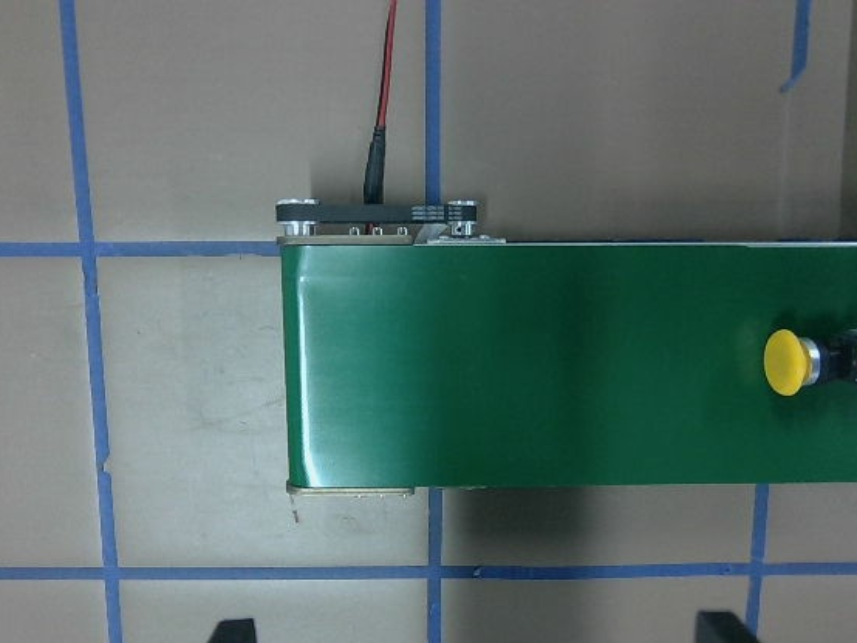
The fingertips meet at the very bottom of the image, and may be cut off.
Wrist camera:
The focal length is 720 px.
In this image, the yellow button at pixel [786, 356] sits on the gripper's right.
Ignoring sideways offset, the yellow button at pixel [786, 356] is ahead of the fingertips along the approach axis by 268 mm.
